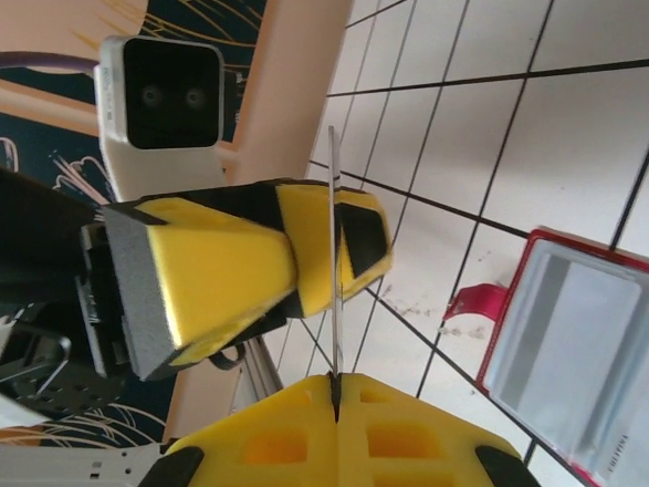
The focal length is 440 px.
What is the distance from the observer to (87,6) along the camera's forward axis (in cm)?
59.8

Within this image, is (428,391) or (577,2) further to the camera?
(428,391)

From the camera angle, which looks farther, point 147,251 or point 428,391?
point 428,391

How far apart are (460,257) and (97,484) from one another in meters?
0.396

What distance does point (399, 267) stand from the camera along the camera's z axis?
15.23 inches

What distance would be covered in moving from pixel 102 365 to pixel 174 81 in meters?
0.113

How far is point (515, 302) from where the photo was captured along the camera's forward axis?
0.255 metres

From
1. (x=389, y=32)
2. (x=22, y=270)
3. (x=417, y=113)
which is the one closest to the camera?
(x=22, y=270)

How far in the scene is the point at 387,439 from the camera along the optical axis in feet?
0.230

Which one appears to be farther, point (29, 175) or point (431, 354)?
point (29, 175)

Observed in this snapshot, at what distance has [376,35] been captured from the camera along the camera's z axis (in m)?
0.526

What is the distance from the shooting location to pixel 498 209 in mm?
290

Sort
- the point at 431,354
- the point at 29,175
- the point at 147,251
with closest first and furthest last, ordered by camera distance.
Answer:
the point at 147,251
the point at 431,354
the point at 29,175

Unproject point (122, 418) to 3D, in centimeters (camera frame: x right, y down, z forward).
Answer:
(-35.8, 31.0, 77.3)

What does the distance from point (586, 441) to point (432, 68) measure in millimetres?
319

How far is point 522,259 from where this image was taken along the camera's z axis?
26.1 centimetres

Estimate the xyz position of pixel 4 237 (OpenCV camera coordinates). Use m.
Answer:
(-0.145, -0.003, 0.197)

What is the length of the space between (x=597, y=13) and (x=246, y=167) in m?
0.553

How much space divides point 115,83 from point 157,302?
9.1cm

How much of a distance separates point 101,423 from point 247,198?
75.8 centimetres

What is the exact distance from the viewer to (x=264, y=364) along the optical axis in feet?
2.252

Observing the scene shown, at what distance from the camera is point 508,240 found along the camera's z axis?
27.6cm

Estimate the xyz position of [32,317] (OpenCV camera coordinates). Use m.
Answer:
(-0.159, 0.040, 0.238)
